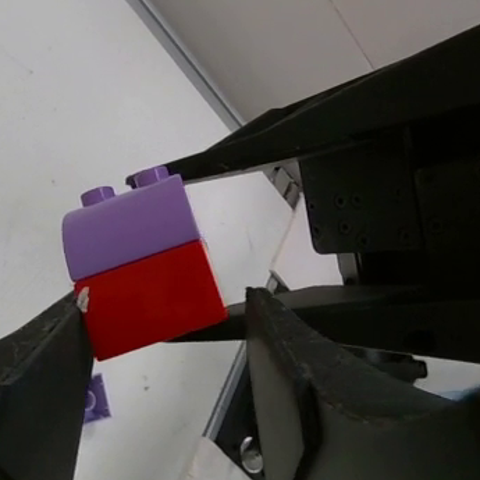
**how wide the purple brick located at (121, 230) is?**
1.7 centimeters

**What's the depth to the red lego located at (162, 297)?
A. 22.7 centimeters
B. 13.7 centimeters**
B. 13.7 centimeters

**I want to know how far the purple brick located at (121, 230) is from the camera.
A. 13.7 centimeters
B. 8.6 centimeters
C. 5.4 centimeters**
A. 13.7 centimeters

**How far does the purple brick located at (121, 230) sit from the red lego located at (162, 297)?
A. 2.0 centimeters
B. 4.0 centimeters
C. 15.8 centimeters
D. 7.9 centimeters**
A. 2.0 centimeters

